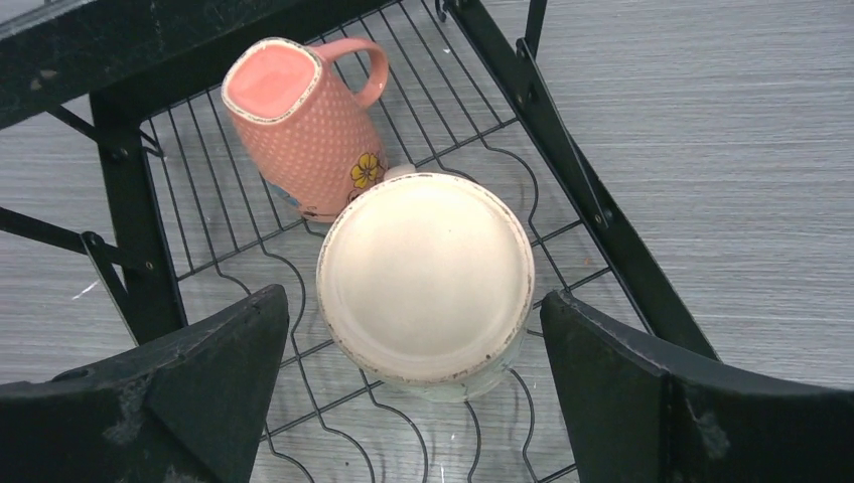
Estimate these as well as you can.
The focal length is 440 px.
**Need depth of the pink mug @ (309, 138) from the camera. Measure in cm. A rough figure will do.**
23

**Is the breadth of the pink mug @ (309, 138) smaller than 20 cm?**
Yes.

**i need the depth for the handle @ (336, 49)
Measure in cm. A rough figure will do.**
25

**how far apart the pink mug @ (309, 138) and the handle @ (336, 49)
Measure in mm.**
60

